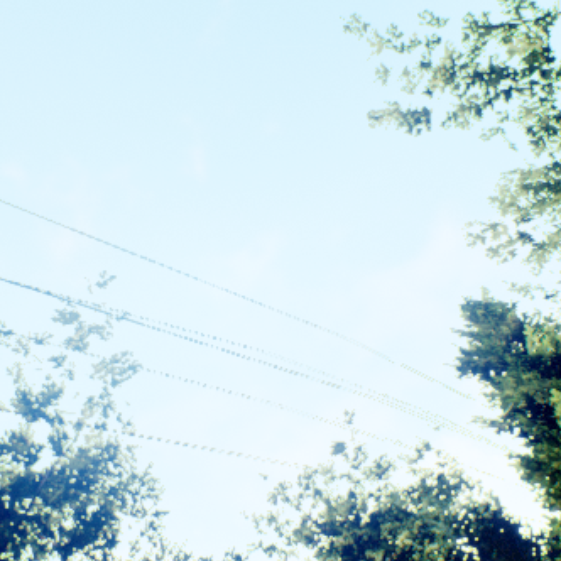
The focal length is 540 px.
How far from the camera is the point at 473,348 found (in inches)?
1011

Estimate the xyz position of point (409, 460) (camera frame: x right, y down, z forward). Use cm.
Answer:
(970, 1428, 4397)

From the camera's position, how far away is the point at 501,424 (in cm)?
2287

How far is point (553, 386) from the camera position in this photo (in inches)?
854

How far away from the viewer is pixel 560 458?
66.1 ft

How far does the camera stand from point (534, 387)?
22039 millimetres

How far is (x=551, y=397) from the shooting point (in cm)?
2061

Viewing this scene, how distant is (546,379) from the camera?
21.7 meters

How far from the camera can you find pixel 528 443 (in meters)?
23.5

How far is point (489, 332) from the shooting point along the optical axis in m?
24.5
